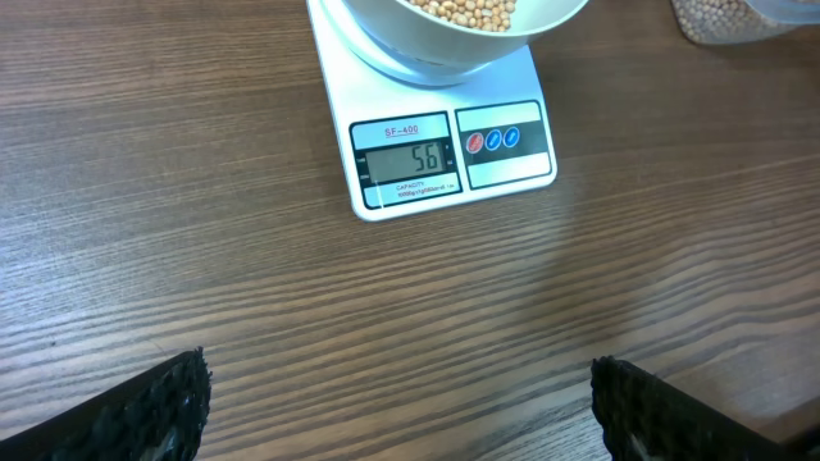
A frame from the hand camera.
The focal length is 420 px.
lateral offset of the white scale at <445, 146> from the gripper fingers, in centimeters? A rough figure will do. 2 centimeters to the right.
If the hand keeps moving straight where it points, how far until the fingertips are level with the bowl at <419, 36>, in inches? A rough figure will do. 6 inches.
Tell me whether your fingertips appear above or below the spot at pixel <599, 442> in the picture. Above.
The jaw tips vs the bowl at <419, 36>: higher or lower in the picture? Lower.
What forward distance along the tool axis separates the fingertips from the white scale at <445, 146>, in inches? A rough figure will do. 8 inches.
